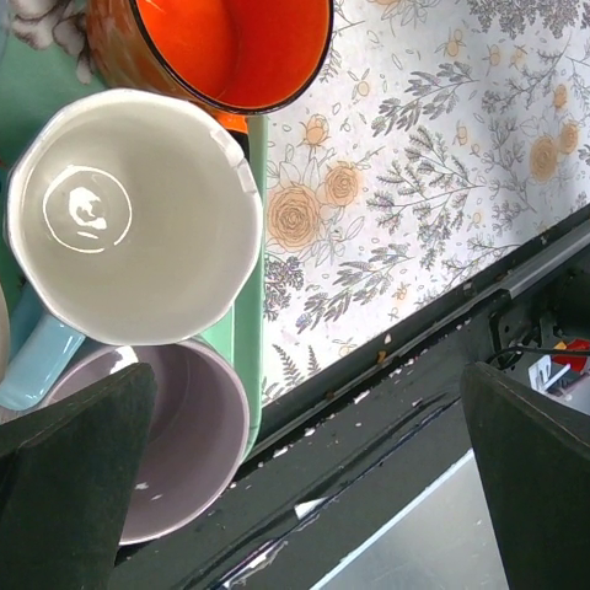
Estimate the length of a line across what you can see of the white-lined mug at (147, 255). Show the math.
Actual size ≈ 7.8 cm
Endpoints: (10, 245), (253, 263)
Apparent size = √((253 − 10)² + (263 − 245)²) = 244 px
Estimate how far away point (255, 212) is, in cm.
19.3
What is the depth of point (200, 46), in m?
0.27
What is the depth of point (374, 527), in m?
0.42
